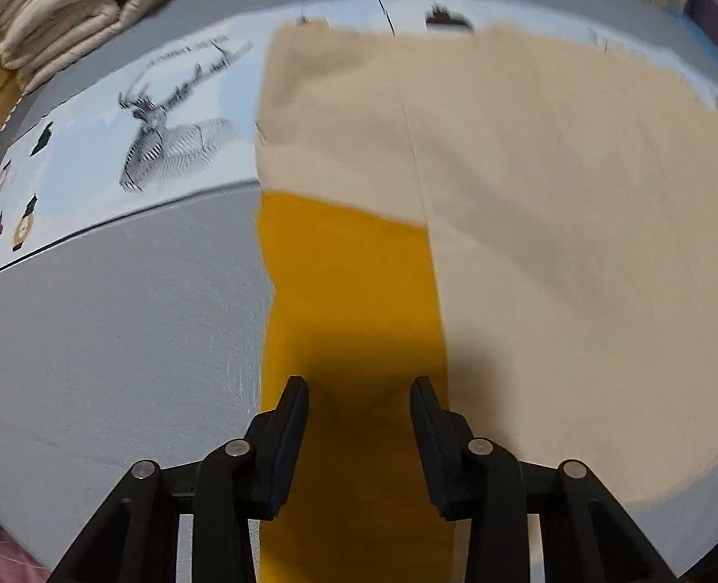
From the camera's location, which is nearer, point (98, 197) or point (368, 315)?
point (368, 315)

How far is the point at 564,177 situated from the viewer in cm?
17.0

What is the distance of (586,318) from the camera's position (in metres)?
0.144

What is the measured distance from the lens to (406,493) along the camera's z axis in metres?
0.115

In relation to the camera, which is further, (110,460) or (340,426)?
(110,460)

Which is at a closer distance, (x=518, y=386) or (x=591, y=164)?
(x=518, y=386)

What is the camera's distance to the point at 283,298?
5.72 inches

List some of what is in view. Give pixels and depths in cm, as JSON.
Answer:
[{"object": "beige-and-mustard garment", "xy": [575, 239], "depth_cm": 15.9}]

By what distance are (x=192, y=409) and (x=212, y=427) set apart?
0.016m

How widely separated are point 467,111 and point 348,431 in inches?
7.75

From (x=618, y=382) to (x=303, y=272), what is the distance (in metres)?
0.180

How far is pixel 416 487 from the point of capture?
11.5 centimetres

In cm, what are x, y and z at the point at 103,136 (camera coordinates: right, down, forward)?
(-27.8, -17.2, 24.5)

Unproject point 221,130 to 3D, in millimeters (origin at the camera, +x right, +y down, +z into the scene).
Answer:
(-108, -128, 220)

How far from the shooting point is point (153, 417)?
159 millimetres

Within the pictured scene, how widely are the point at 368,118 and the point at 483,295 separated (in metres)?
0.119

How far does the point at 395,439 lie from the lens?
0.405 ft

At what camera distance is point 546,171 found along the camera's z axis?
171 mm
